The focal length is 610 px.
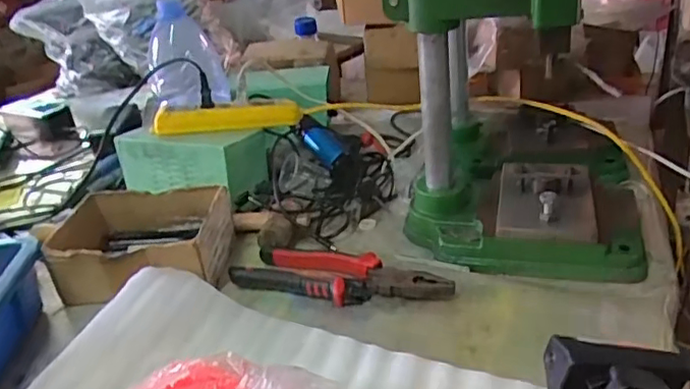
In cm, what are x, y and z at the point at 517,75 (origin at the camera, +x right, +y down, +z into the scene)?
(30.2, -20.7, 104.6)

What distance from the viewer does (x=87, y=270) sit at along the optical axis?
634 millimetres

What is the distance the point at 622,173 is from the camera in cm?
76.3

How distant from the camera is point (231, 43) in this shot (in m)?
1.300

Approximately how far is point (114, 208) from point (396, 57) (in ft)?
1.855

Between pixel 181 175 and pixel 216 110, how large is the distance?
97mm

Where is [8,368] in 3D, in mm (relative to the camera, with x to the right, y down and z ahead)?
(-302, 156, 587)

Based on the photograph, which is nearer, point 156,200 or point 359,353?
point 359,353

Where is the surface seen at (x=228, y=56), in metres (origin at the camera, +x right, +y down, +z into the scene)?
(-0.246, -0.293, 1.321)

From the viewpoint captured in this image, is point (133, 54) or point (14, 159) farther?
point (133, 54)

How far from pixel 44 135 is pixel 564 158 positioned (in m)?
0.911

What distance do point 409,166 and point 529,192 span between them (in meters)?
0.166

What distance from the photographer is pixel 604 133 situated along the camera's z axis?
2.627 ft

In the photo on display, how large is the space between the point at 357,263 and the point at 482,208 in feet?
0.637

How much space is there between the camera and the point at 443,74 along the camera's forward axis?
63.2cm

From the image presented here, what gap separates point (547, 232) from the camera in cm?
60.7

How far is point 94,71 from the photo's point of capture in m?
1.278

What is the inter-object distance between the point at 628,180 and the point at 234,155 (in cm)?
49.8

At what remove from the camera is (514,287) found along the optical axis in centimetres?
59.3

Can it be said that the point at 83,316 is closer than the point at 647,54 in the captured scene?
Yes

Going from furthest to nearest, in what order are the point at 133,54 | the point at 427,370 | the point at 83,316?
the point at 133,54, the point at 83,316, the point at 427,370

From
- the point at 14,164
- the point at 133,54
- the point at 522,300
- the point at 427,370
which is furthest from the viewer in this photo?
the point at 133,54

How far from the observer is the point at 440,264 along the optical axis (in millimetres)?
656
